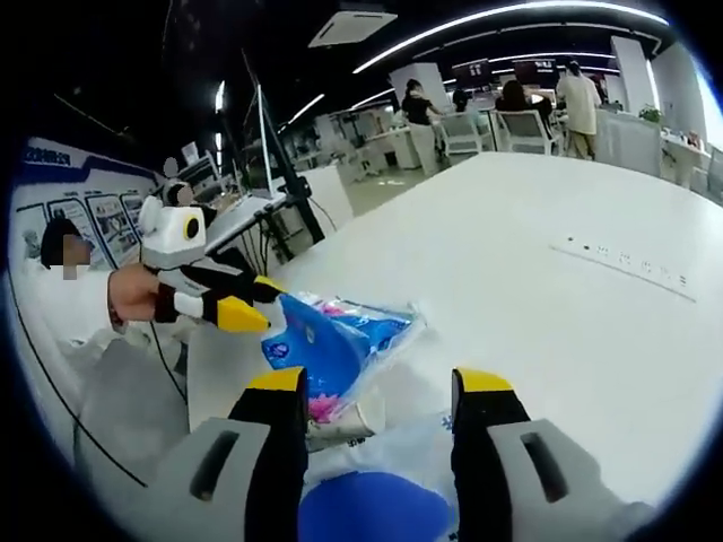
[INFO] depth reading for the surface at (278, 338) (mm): 215
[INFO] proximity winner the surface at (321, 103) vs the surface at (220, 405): surface at (220, 405)
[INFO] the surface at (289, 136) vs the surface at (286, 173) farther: surface at (289, 136)
